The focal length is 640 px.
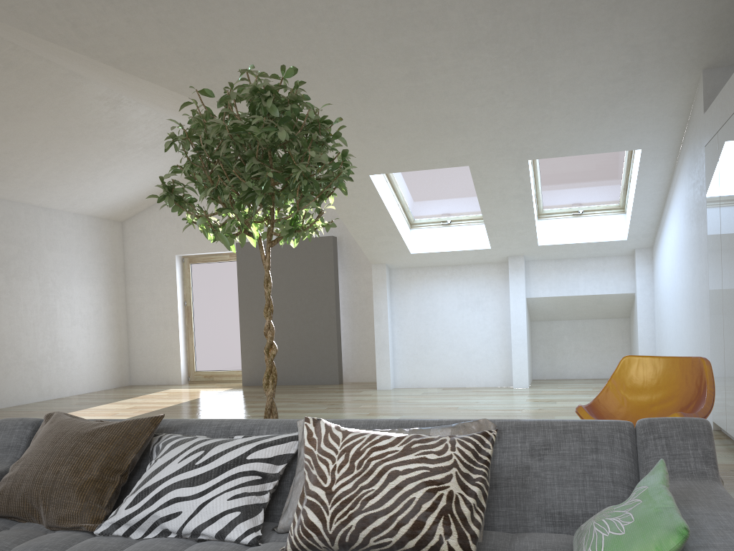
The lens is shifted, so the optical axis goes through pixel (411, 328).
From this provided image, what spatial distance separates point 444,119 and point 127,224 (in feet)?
23.5

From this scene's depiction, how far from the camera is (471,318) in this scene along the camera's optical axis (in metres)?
8.56

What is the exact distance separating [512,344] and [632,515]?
22.8 feet

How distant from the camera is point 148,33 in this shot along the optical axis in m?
4.93

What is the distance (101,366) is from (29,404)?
5.35 feet

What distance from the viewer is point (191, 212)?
2473 millimetres

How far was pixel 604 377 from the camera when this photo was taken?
8989 mm

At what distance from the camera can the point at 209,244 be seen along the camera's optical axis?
10.4m

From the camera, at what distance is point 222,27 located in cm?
484

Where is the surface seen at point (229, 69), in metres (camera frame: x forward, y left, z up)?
(5.26, 1.50, 2.14)

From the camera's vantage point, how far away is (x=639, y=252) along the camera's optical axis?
787 cm

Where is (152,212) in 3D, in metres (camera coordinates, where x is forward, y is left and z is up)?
(10.62, 4.32, 1.94)

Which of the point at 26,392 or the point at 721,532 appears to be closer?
the point at 721,532

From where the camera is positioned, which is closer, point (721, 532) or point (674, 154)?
point (721, 532)

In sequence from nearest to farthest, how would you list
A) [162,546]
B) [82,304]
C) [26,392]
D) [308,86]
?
[162,546]
[308,86]
[26,392]
[82,304]

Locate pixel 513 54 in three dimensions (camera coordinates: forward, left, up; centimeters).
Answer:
(495, -80, 213)

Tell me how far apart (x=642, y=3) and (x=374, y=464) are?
4197 mm

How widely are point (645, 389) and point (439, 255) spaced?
486cm

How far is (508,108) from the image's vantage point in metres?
5.55

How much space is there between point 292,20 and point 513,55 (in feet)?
5.59

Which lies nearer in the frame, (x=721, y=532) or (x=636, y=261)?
(x=721, y=532)

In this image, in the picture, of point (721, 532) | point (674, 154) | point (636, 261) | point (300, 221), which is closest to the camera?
point (721, 532)

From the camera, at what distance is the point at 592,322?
354 inches
